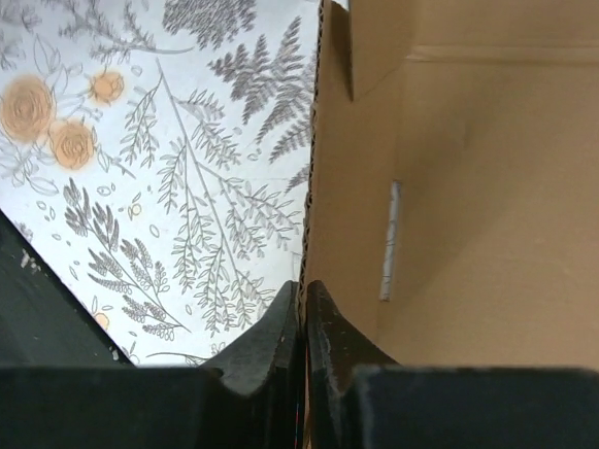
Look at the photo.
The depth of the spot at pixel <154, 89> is 251 mm.
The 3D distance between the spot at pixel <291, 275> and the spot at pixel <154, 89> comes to 130 mm.
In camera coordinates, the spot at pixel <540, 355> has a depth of 198 mm.
